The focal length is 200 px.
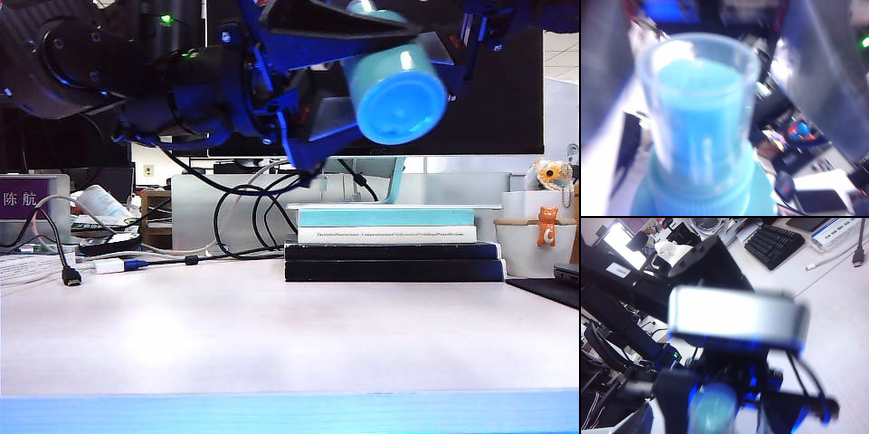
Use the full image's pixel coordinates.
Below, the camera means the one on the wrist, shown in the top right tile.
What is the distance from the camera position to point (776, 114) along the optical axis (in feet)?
1.187

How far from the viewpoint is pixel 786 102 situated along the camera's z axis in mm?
359

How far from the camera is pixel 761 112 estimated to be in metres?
0.364
